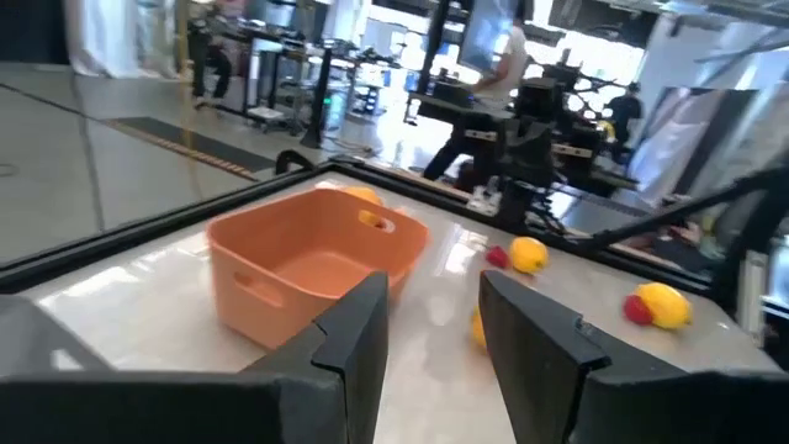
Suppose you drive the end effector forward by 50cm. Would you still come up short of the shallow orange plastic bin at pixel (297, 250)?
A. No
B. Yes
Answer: A
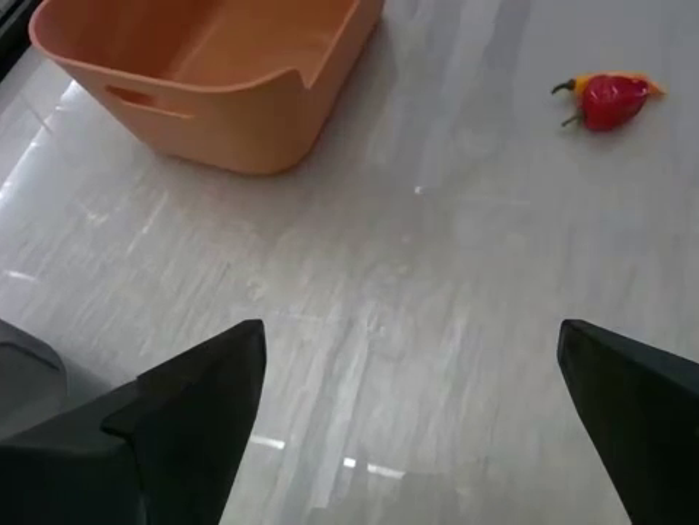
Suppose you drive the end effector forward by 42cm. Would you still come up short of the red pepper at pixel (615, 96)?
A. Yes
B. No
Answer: B
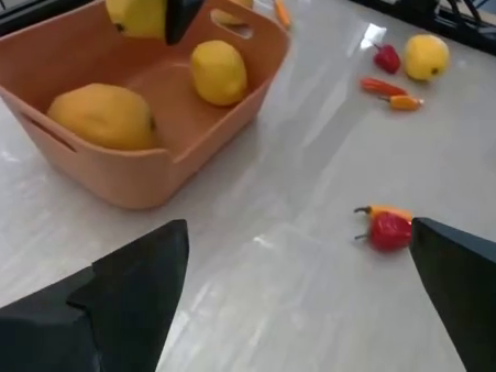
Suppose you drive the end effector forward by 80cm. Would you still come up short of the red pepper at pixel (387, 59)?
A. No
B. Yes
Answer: A
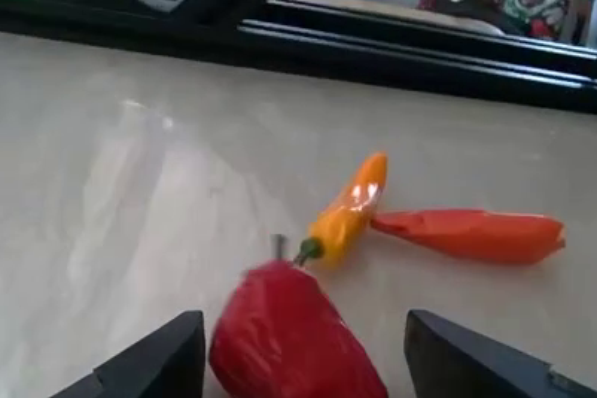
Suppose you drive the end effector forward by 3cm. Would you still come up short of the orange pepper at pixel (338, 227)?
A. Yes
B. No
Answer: A
